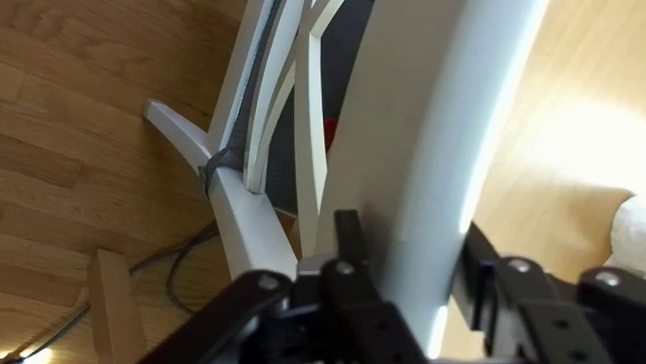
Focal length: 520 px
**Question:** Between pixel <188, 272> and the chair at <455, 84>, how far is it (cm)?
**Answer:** 107

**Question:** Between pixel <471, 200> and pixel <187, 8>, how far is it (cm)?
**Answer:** 94

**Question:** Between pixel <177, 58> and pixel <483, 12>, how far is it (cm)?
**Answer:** 93

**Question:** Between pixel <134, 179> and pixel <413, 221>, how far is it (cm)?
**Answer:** 96

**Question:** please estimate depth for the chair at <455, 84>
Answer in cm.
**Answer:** 15

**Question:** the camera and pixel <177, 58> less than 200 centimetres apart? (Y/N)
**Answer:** Y

